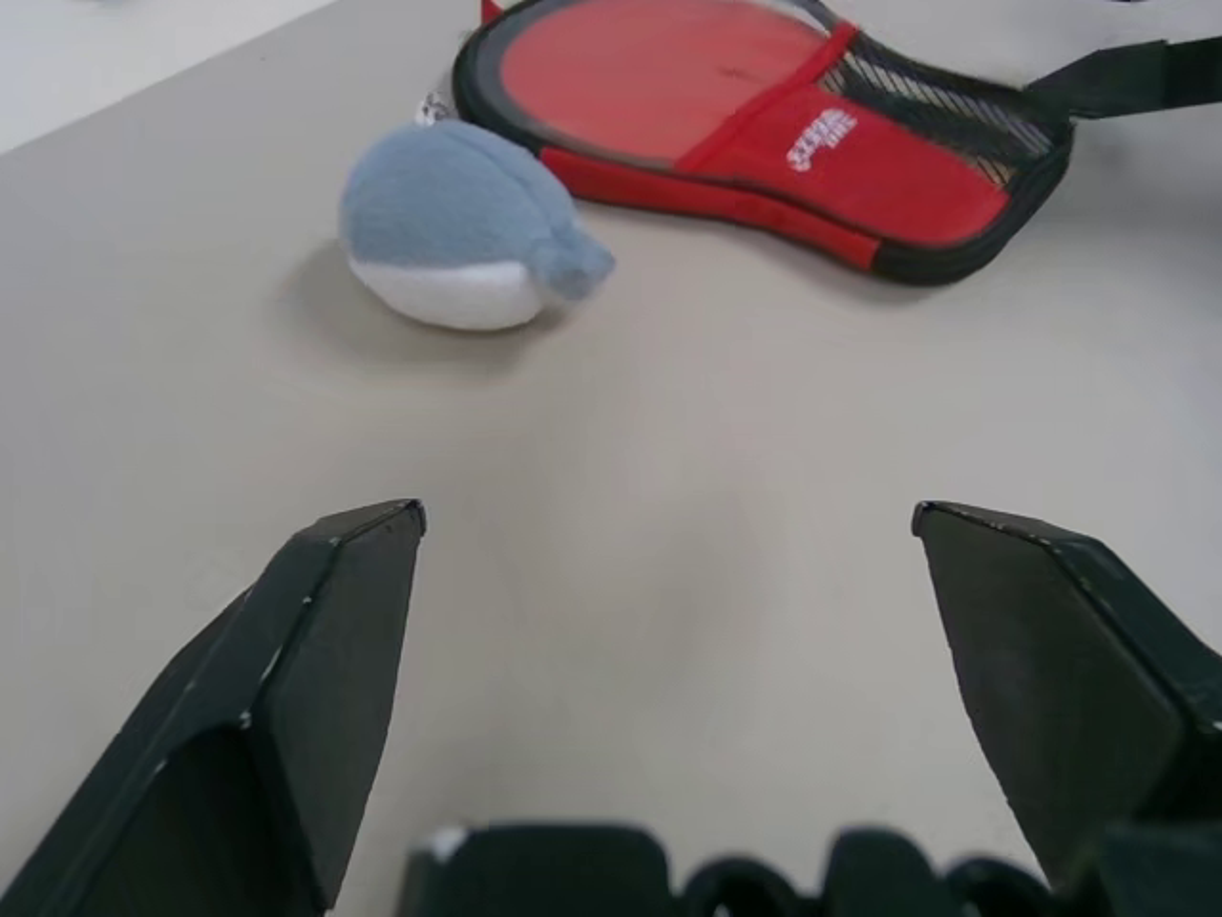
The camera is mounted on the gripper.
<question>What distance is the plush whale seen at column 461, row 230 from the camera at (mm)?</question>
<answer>About 221 millimeters from the camera.</answer>
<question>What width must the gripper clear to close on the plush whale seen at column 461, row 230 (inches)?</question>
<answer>2.9 inches, roughly.</answer>
